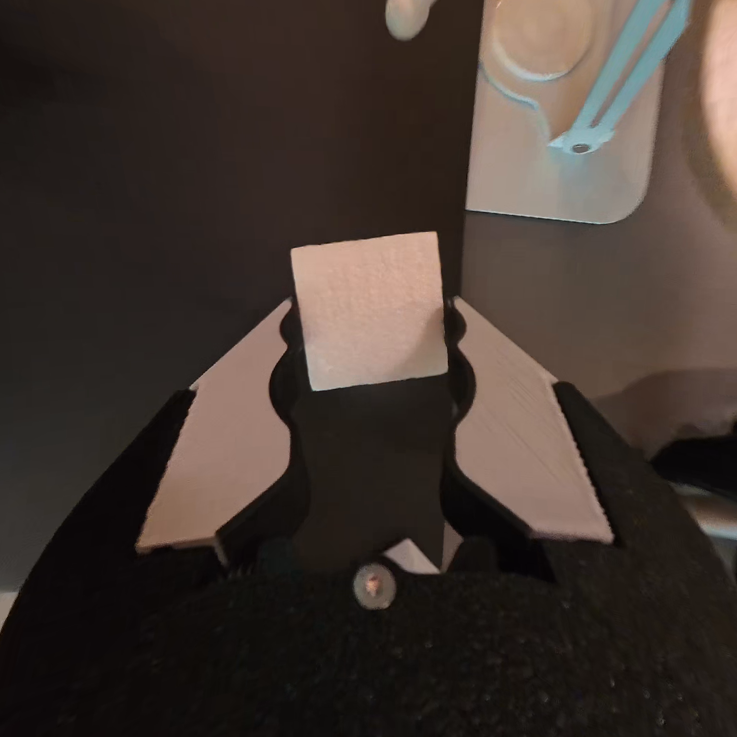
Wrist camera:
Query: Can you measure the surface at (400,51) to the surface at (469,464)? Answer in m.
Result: 0.260 meters
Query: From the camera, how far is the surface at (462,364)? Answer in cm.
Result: 10.4 centimeters
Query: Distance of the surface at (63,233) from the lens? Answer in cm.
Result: 22.7 centimeters
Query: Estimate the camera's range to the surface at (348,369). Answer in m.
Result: 0.132 meters
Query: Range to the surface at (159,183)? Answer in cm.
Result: 22.8 centimeters
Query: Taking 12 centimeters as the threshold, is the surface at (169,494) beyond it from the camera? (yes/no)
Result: no
